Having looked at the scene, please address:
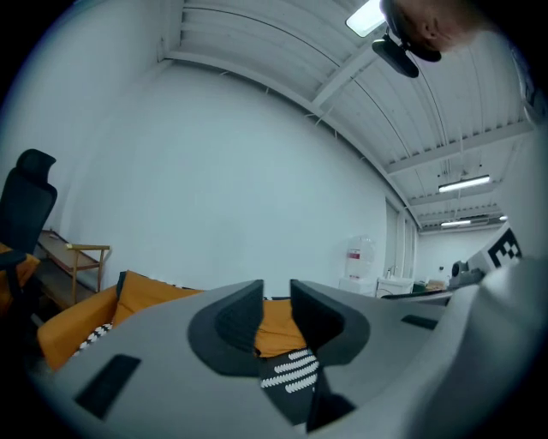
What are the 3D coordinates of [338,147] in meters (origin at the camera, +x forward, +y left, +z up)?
(1.617, -0.878, 1.008)

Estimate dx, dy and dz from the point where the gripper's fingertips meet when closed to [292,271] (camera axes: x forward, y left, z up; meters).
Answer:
(0.926, -0.119, -0.402)

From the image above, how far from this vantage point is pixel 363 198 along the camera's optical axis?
5.583 feet

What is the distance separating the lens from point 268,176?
1064 mm

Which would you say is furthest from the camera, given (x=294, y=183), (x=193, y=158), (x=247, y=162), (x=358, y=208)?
(x=358, y=208)

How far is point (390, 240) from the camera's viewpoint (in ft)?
7.936

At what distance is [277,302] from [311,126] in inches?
75.51

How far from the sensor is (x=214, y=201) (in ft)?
2.796

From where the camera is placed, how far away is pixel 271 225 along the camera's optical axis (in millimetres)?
1017

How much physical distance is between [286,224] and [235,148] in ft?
2.493

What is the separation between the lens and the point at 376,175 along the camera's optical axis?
82.32 inches

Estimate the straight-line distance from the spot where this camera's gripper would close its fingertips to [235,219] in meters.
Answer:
0.850

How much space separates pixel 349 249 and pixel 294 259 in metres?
0.744

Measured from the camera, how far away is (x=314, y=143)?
139.2 centimetres

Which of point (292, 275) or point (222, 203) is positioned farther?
point (292, 275)

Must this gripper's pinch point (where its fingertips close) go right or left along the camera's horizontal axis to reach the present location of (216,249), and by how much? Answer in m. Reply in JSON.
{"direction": "left", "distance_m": 0.422}

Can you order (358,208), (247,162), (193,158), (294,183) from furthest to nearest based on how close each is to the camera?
(358,208), (294,183), (247,162), (193,158)

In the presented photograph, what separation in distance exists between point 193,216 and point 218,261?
350mm

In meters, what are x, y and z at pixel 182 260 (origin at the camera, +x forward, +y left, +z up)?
(0.706, 0.613, -0.278)

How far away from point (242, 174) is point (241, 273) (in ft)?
2.462

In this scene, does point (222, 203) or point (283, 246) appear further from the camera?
point (283, 246)

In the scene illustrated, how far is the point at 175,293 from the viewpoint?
54.2 centimetres

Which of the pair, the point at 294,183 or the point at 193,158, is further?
the point at 294,183

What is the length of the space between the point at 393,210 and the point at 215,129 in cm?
408.5

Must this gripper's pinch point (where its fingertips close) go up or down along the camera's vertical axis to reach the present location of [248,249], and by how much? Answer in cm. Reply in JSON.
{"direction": "down", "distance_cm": 18.4}

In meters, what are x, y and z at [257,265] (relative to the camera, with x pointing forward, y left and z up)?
(0.920, 0.149, -0.357)

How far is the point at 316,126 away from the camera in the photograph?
147.2cm
